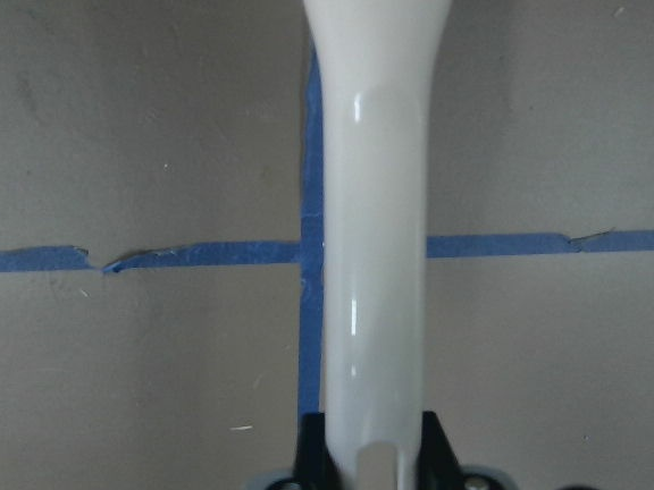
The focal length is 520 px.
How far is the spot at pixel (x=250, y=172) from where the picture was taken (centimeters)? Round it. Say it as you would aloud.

Nineteen centimetres.

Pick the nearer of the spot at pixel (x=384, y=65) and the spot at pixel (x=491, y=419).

The spot at pixel (x=384, y=65).

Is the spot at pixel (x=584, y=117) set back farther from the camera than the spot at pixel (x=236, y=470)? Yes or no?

No.

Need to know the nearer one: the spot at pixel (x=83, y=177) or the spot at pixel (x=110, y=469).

The spot at pixel (x=83, y=177).

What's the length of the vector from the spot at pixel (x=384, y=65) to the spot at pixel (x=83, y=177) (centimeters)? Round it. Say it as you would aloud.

Twelve centimetres.

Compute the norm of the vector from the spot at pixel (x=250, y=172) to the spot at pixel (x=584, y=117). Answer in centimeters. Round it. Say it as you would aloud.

Thirteen centimetres.

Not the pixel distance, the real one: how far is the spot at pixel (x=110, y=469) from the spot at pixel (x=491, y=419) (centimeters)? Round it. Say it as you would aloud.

Eighteen centimetres.

